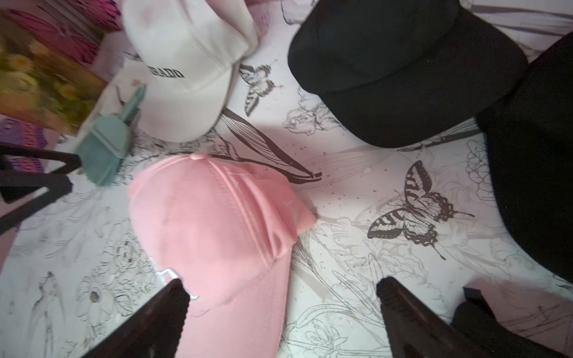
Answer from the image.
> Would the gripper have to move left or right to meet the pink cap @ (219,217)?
Confirmed: left.
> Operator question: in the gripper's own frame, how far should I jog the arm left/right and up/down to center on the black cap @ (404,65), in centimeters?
The gripper should go 12.7 centimeters right and 9.1 centimeters up.
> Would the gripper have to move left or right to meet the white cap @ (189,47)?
For the white cap @ (189,47), it's left.
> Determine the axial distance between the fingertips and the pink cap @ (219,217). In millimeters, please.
That'd be 65 millimeters.
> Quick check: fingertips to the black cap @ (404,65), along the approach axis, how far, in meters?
Approximately 0.175 meters.
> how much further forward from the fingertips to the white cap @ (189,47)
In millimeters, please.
Something like 238 millimeters.
